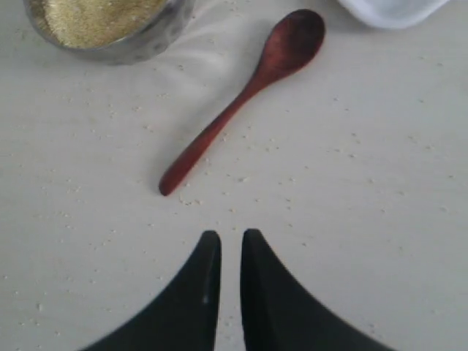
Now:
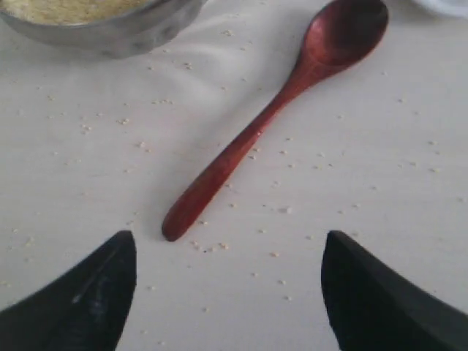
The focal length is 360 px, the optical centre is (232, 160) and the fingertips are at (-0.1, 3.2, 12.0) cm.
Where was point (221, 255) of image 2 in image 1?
[196, 208]
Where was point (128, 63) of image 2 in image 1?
[140, 65]
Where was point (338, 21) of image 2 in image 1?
[290, 33]
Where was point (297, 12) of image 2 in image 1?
[264, 22]
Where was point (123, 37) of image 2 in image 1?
[128, 52]
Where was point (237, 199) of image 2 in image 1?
[210, 169]
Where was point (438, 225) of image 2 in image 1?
[348, 198]
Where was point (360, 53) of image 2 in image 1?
[304, 61]
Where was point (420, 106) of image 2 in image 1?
[350, 104]
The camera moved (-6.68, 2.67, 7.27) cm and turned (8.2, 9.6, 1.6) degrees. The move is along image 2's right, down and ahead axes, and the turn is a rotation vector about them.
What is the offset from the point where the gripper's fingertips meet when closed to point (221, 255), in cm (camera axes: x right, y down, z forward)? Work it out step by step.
Same point in image 1: (196, 208)
Lens distortion: small
Corrected for the turn = (196, 208) rotated by (-8.2, -9.6, -1.6) degrees = (133, 266)
Shift in x = 133 - 221 = -88 px
Pixels from centre = 133 - 232 = -99 px
Depth = (focal length * move right - pixels from centre * move ahead) / shift = (360 * (-6.68) - (-99) * 7.27) / (-88) = (-2404.8 - (-719.73)) / (-88) = -1685.07 / (-88) = 19.1 cm
Right of the camera = (x - centre x) * depth / focal length = (221 - 232) * 19.1 / 360 = -0.6 cm
Down from the camera = (y - centre y) * depth / focal length = (255 - 160) * 19.1 / 360 = 5.0 cm
From the fingertips = (right, down, depth) - fingertips = (-0.6, 5.0, 19.1) - (-0.1, 3.2, 12.0) = (-0.5, 1.8, 7.1) cm
Between the fingers? no
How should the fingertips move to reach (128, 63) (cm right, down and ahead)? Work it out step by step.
Same point in image 1: (140, 65)
Lens distortion: small
Corrected for the turn = (140, 65) rotated by (-8.2, -9.6, -1.6) degrees = (74, 118)
Shift in y = 118 - 63 = 55 px
Pixels from centre = 118 - 160 = -42 px
Depth = (focal length * move down - pixels from centre * move ahead) / shift = (360 * 2.67 - (-42) * 7.27) / 55 = (961.2 - (-305.34)) / 55 = 1266.54 / 55 = 23.0 cm
Right of the camera = (x - centre x) * depth / focal length = (128 - 232) * 23.0 / 360 = -6.6 cm
Down from the camera = (y - centre y) * depth / focal length = (63 - 160) * 23.0 / 360 = -6.2 cm
From the fingertips = (right, down, depth) - fingertips = (-6.6, -6.2, 23.0) - (-0.1, 3.2, 12.0) = (-6.5, -9.4, 11.0) cm
Between the fingers? no
